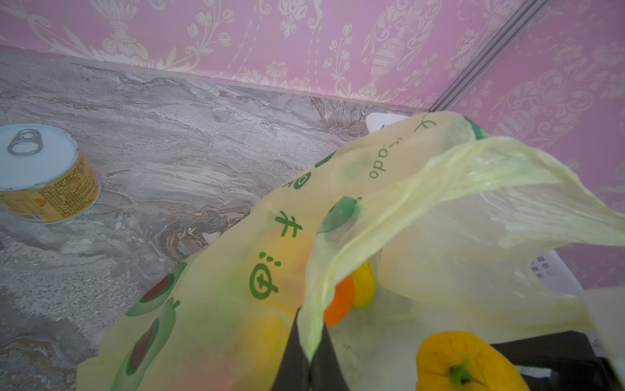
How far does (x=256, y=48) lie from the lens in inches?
17.88

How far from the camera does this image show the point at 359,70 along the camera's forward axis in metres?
0.570

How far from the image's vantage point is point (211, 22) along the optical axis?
0.397 meters

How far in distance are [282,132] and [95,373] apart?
1.243ft

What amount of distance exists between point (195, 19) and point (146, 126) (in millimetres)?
203

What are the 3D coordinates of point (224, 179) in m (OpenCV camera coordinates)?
(-0.130, -0.017, 0.335)

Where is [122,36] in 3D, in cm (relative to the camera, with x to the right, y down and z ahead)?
(-32.2, -24.9, 37.6)

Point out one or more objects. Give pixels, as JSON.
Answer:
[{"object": "bag", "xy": [215, 292]}]

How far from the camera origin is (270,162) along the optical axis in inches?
15.11

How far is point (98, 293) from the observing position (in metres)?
0.218

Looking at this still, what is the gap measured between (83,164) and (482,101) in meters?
0.924

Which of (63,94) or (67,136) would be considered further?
(63,94)

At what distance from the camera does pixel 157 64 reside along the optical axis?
1.365 ft

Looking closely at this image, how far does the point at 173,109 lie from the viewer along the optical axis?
372 millimetres

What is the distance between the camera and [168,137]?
34.1 centimetres

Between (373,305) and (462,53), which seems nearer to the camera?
(373,305)

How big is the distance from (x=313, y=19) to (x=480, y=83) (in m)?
0.574

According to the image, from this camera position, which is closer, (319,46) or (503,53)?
(319,46)
